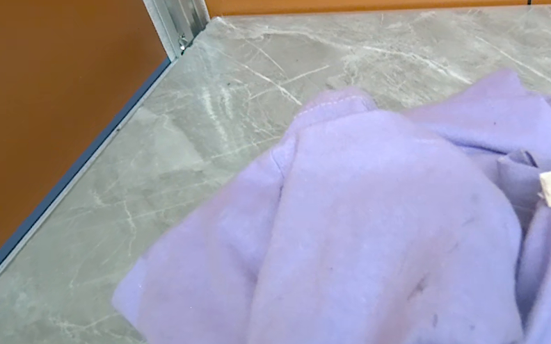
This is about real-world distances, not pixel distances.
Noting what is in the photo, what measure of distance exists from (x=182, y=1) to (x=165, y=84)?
0.136 m

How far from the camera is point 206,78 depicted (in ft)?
1.264

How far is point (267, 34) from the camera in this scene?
417 millimetres

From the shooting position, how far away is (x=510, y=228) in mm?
126

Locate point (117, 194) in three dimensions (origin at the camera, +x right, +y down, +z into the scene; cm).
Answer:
(-9.1, 1.3, 30.8)

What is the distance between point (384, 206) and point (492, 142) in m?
0.102

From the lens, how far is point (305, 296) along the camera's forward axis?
13.0 cm

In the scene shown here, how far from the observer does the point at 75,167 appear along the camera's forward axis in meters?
0.421

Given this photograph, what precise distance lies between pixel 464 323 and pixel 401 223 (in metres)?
0.035

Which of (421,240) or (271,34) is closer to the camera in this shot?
(421,240)

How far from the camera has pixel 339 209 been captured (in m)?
0.143

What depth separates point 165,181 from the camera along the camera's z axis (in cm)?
30.5

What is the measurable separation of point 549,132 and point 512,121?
0.018 m

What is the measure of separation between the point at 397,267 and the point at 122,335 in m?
0.154

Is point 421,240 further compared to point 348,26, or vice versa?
point 348,26

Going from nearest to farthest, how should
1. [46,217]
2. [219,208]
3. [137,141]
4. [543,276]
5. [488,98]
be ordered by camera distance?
[543,276] < [219,208] < [488,98] < [46,217] < [137,141]

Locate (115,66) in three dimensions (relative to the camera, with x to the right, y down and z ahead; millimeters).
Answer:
(-136, -87, 462)

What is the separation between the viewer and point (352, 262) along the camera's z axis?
129 millimetres

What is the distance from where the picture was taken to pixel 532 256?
0.126m

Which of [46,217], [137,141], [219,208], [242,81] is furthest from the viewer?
[242,81]

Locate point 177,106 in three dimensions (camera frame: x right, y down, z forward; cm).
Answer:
(-6.6, -4.4, 36.5)

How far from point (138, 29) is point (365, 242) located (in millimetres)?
408
